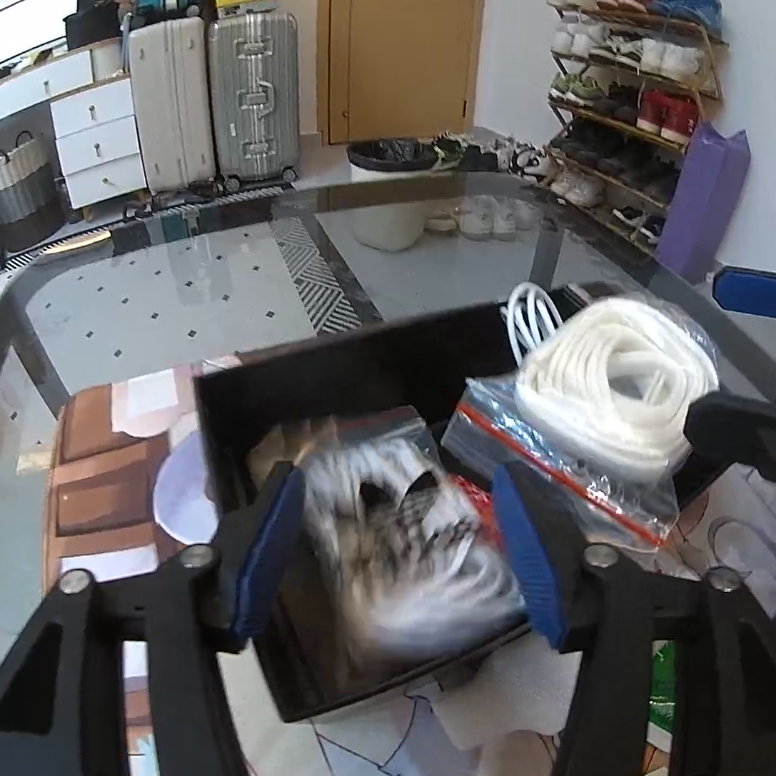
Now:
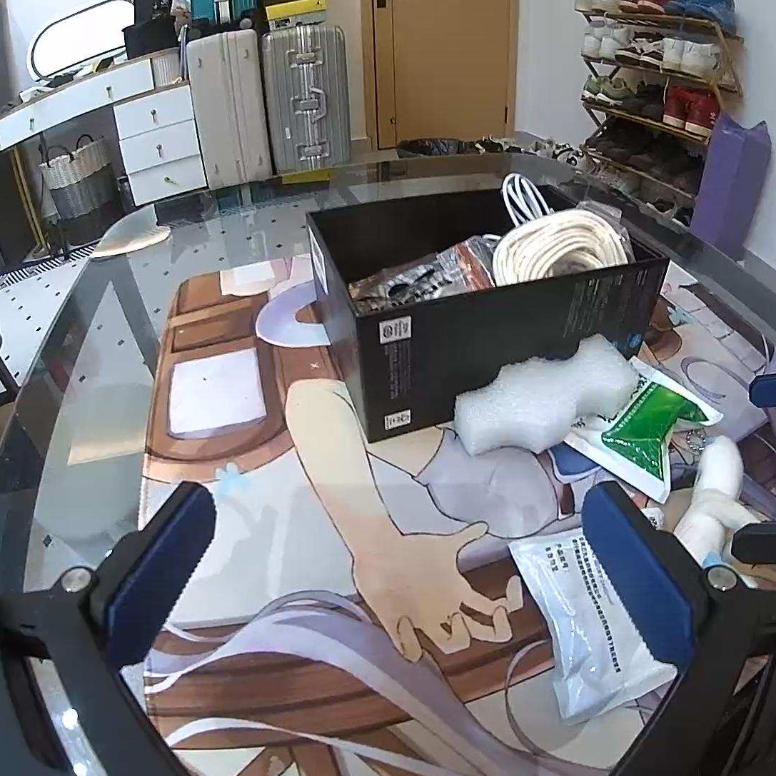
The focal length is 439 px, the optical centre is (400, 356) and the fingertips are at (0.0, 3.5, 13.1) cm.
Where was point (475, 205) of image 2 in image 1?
[464, 328]
